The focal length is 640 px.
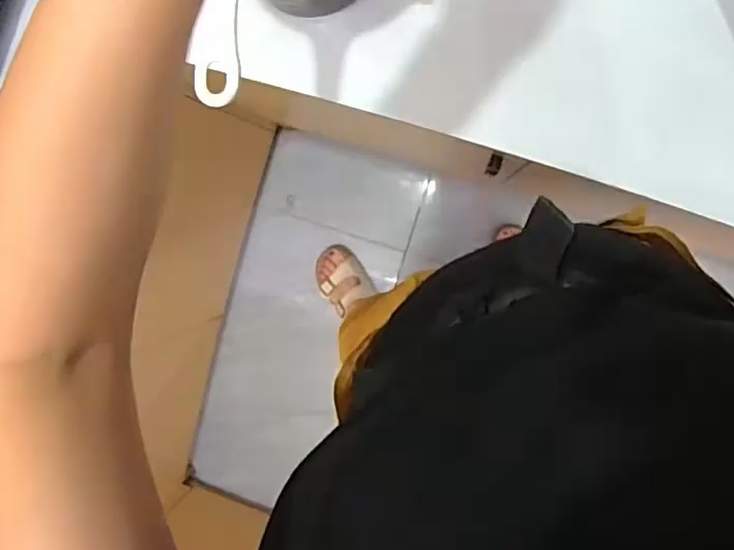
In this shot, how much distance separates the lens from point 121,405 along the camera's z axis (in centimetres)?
22.8

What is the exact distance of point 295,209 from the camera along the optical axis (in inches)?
52.10

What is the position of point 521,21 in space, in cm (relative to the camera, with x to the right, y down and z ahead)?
(12.8, -21.0, 48.8)

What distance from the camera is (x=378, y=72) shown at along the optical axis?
1.652 ft

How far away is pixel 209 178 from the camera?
4.008ft

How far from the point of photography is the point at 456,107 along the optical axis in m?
0.50

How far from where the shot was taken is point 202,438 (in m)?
1.38

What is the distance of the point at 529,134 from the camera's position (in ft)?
1.61

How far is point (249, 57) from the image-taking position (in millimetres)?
511

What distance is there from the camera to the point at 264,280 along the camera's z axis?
1.34 meters
